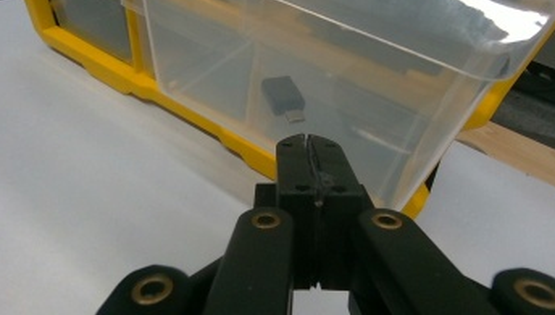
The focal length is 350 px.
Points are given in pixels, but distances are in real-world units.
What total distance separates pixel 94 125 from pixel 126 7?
0.338 feet

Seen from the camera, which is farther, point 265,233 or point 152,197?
point 152,197

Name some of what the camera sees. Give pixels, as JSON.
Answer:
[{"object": "small black adapter", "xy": [284, 97]}, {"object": "pulled-out clear drawer", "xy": [349, 42]}]

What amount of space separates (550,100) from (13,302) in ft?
6.994

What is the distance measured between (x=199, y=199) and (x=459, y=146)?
254 mm

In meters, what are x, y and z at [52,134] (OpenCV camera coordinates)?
(-0.184, -0.018, 0.280)

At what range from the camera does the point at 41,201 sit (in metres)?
0.239

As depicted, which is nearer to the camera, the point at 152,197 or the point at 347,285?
the point at 347,285

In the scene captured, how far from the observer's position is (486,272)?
25.2cm

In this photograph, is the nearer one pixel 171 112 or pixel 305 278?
pixel 305 278

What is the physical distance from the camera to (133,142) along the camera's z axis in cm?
28.7

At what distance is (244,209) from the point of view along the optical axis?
0.846 feet

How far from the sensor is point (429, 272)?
0.194ft

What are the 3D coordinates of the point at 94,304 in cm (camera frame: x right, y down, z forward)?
(-10.5, 8.4, 20.0)

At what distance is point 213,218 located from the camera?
0.821ft

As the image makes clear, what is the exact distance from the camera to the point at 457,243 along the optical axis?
0.873 ft

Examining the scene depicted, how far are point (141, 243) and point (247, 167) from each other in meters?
0.100

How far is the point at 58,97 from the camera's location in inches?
12.22
